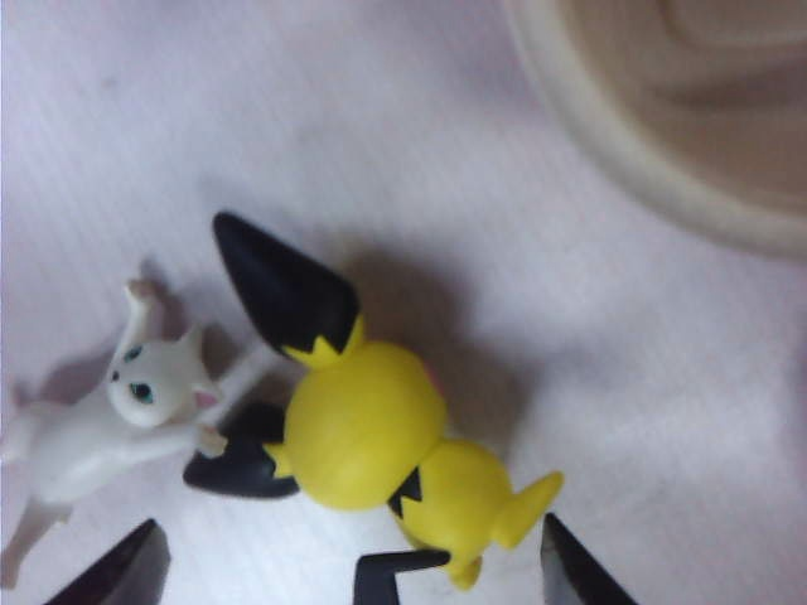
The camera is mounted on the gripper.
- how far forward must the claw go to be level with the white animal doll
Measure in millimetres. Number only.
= 21
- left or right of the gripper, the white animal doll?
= left
